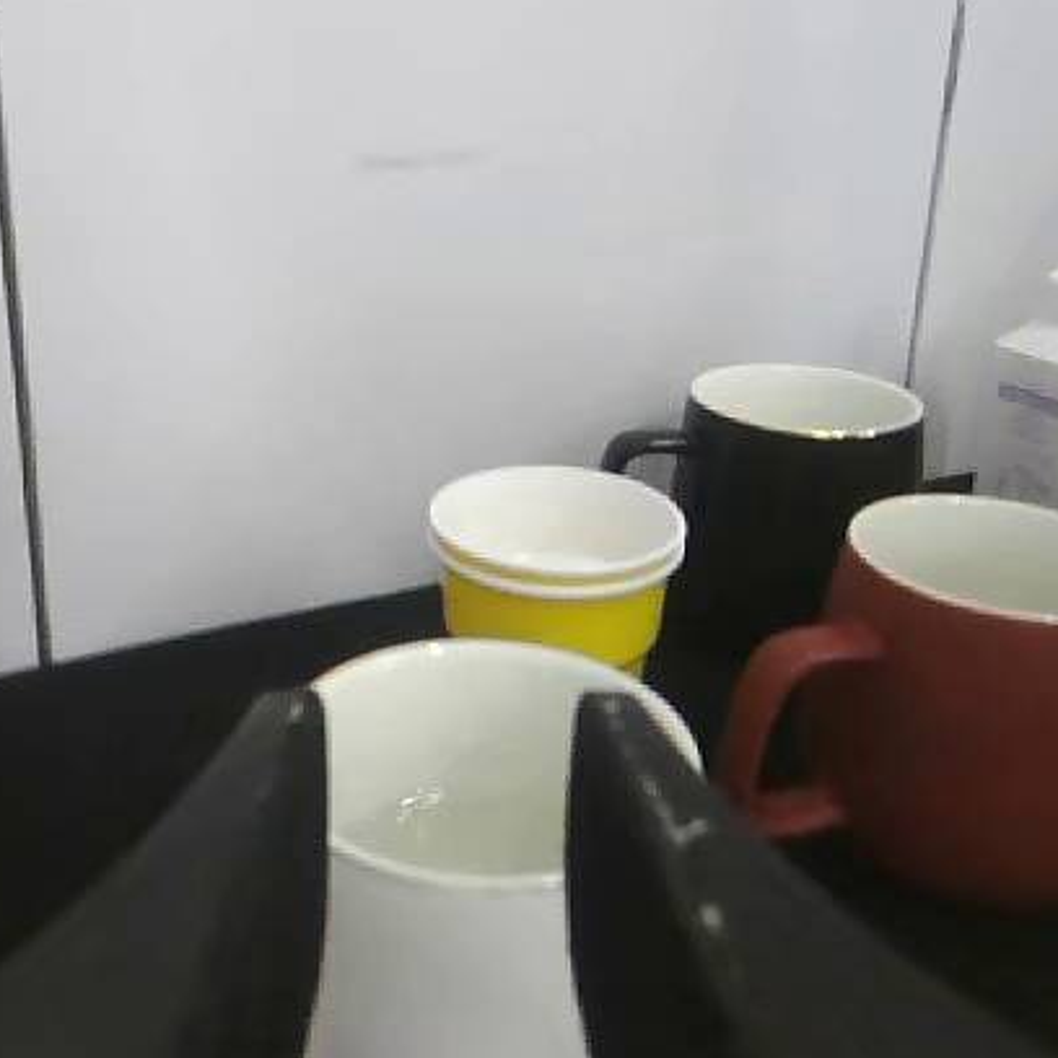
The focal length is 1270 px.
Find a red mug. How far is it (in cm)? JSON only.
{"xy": [978, 678], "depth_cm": 31.9}
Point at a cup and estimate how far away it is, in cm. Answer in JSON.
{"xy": [784, 447], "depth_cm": 43.9}
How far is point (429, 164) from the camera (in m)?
0.462
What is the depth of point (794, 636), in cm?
33.3
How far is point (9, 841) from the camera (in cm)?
34.5
